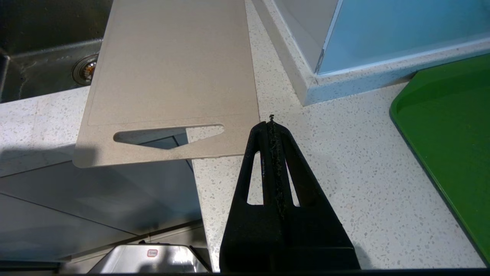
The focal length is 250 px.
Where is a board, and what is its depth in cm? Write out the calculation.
Pixel: (172, 76)
Edge pixels: (91, 84), (253, 71)
Apparent span = √((253 - 91)² + (84 - 71)²) = 163 px
Actual span ≈ 24.5 cm
Distance from the camera = focal length × actual span / apparent span = 250 × 24.5 / 163 = 37.6 cm
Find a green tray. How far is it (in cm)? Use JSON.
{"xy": [447, 142], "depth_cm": 32.7}
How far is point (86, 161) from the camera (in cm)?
32.0
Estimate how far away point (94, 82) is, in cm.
37.6
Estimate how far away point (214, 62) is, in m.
0.385
